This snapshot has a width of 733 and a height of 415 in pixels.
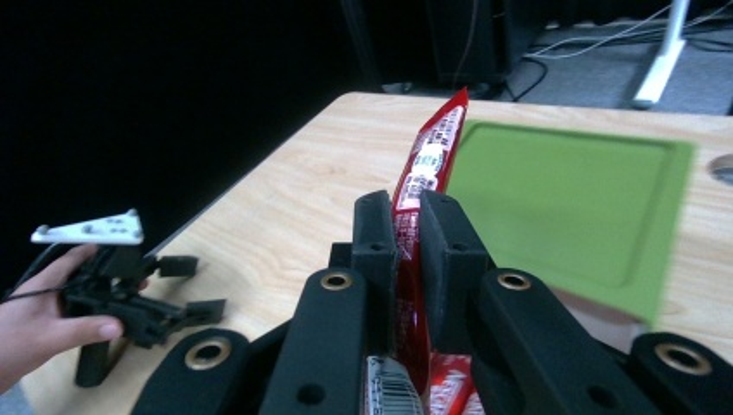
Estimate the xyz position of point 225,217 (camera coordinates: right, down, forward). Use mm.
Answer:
(-191, 14, 511)

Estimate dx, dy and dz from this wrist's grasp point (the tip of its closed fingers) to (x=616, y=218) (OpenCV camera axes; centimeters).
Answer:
(11.5, -0.1, 7.3)

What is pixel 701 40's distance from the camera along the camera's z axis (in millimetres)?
1539

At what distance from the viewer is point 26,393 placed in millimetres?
380

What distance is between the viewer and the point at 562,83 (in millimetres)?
1614

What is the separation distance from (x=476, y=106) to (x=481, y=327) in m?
0.505

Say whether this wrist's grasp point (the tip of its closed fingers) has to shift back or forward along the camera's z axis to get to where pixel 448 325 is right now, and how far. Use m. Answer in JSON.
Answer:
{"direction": "back", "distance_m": 0.034}

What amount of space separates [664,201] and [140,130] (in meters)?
0.966

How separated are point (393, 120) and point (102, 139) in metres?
0.647

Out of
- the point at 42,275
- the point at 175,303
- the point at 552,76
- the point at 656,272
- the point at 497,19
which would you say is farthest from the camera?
the point at 552,76

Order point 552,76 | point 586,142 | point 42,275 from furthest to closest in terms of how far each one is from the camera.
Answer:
point 552,76, point 42,275, point 586,142

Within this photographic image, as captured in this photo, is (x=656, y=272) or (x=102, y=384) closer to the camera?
(x=656, y=272)

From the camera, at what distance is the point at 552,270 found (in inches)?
6.73

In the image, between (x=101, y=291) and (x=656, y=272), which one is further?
(x=101, y=291)

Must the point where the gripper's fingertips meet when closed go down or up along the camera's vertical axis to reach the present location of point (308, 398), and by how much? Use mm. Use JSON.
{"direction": "down", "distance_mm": 19}

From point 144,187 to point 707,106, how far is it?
1729mm

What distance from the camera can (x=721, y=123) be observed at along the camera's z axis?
14.91 inches

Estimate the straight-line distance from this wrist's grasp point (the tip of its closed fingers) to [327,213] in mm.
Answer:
346

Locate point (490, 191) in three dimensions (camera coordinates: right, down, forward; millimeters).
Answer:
(75, -10, 226)

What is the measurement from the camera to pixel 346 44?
1.459 meters

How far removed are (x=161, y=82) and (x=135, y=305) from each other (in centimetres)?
73.7

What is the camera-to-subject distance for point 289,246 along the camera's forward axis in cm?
43.0

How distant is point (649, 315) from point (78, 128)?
949 mm

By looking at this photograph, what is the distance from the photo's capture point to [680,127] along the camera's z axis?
0.393m

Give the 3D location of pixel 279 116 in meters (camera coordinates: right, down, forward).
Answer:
(-0.282, -0.294, 1.223)

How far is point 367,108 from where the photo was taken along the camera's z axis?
625mm

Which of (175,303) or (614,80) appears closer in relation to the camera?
(175,303)
